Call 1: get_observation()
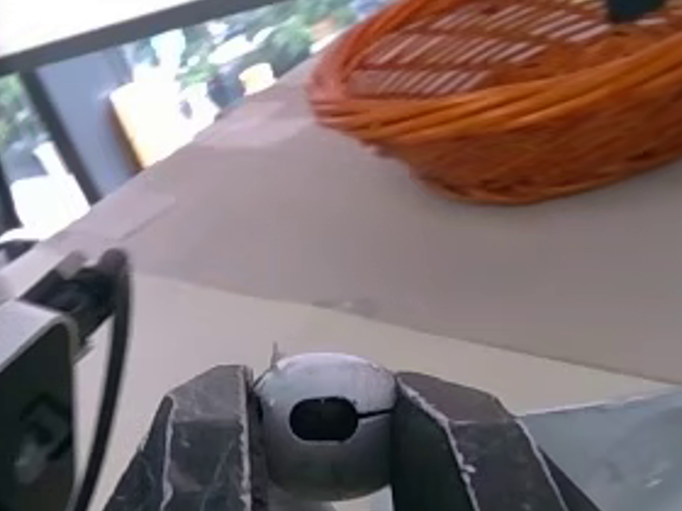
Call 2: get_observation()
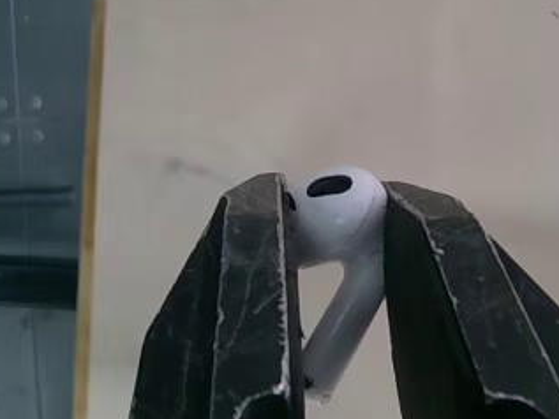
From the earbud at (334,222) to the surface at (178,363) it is 3.7 cm.
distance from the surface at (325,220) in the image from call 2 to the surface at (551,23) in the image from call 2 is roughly 4.5 cm
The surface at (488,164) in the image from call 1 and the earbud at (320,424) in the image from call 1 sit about 36.6 cm from each other.
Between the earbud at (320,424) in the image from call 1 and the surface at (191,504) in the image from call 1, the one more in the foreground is the surface at (191,504) in the image from call 1.
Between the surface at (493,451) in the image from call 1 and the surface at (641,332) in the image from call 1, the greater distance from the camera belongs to the surface at (641,332) in the image from call 1.
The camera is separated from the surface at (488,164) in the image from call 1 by 44.9 cm.
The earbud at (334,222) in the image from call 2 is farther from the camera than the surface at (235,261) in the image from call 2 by 2.1 cm.
